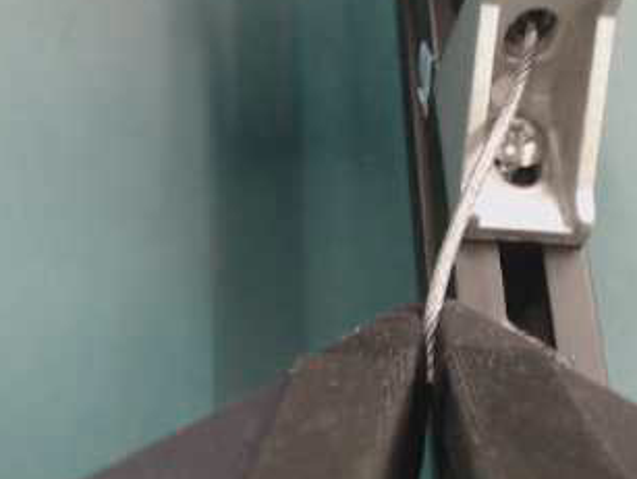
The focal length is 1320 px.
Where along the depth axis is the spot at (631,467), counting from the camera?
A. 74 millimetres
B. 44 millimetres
A

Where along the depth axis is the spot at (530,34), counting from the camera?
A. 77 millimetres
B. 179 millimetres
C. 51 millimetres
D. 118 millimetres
B

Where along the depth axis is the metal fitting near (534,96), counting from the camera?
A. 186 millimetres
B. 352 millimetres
A

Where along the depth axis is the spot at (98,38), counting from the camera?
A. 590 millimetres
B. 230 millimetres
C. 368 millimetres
B

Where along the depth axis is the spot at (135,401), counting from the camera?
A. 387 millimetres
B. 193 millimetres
B

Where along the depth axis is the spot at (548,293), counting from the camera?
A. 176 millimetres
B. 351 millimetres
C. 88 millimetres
A

